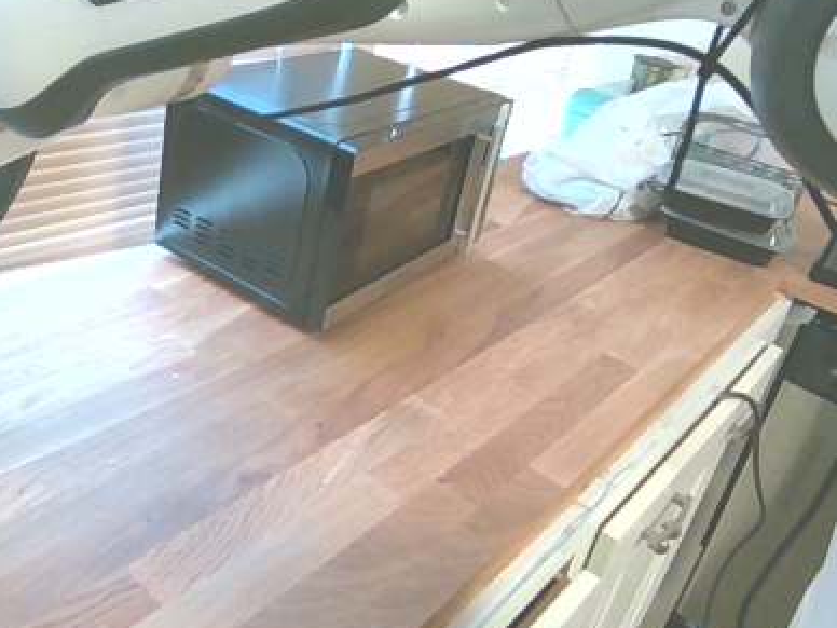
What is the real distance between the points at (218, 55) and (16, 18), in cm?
10.4
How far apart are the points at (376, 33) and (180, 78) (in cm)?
15.9
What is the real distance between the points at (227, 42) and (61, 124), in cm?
11.0
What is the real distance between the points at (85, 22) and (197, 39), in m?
0.059
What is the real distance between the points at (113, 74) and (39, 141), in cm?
28.4
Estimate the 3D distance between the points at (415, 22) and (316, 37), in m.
0.044
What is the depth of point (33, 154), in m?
0.697
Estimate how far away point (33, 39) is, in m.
0.415
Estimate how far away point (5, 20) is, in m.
0.417
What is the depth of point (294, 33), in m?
0.376
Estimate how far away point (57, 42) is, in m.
0.413
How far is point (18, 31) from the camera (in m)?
0.416
